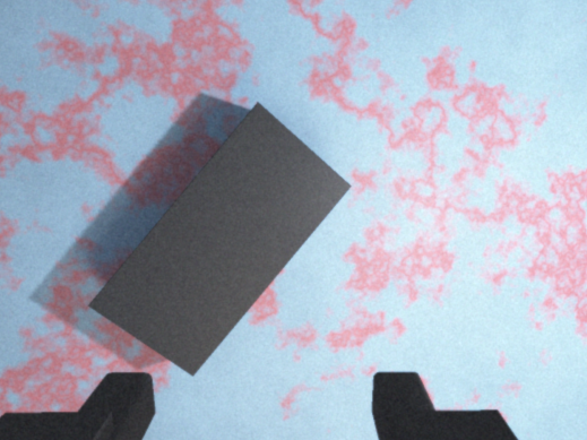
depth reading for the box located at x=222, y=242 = 371 mm
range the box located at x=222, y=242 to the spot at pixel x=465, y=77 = 299 mm
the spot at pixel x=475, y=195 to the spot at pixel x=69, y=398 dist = 461 mm
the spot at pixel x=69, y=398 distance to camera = 422 mm
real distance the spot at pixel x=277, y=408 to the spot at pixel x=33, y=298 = 262 mm
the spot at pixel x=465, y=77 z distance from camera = 447 mm
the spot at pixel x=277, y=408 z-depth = 456 mm
